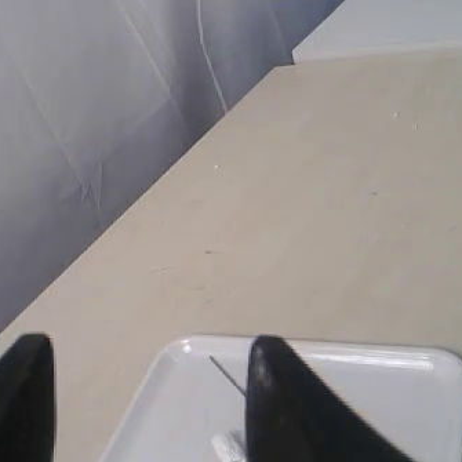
What translation, sideways and vertical only, points the jaws at the tray located at column 413, row 390?
A: right 7.5 inches, down 9.0 inches
B: left 7.5 inches, down 9.0 inches
C: right 7.5 inches, up 9.0 inches
D: left 7.5 inches, up 9.0 inches
A
how far forward along the tool axis is the tray located at column 413, row 390 relative to the finger tips
A: 20.3 inches
B: 7.5 inches
C: 33.6 inches
D: 12.3 inches
D
